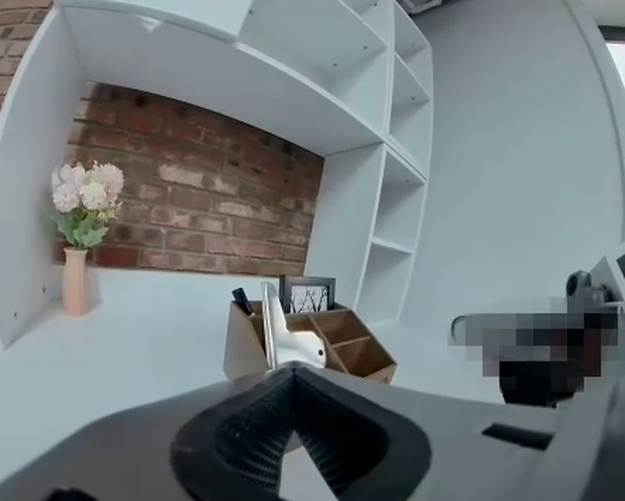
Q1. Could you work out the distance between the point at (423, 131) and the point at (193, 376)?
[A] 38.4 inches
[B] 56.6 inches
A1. A

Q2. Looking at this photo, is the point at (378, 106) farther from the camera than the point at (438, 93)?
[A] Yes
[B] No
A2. B

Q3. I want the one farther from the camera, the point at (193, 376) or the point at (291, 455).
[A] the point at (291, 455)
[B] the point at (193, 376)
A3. B

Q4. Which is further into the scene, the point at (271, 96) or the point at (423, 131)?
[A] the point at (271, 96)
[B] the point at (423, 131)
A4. B

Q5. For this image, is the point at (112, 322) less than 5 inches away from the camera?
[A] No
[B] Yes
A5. A

